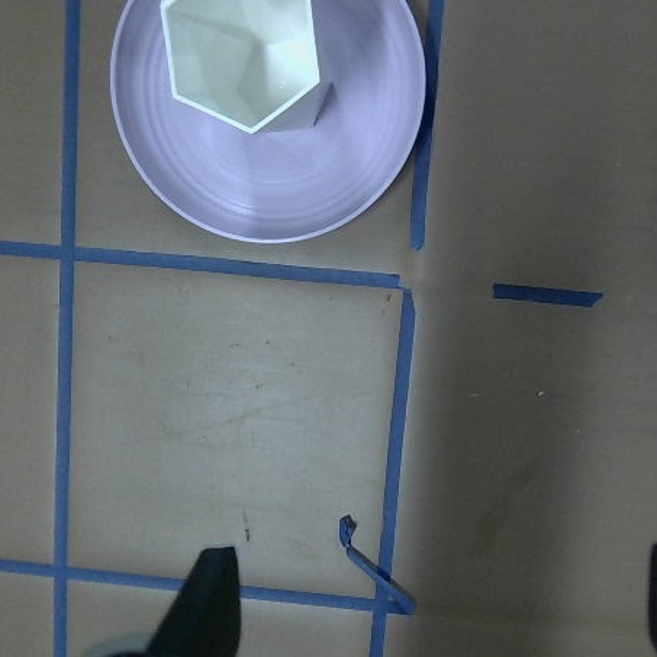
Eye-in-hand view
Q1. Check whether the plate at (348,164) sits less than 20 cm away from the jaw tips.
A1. No.

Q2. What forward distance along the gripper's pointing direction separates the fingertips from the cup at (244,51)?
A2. 11.5 in.

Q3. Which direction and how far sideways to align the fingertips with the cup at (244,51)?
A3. Left by 4.3 in.

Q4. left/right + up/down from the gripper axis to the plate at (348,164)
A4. Left by 1.7 in; up by 4.9 in.

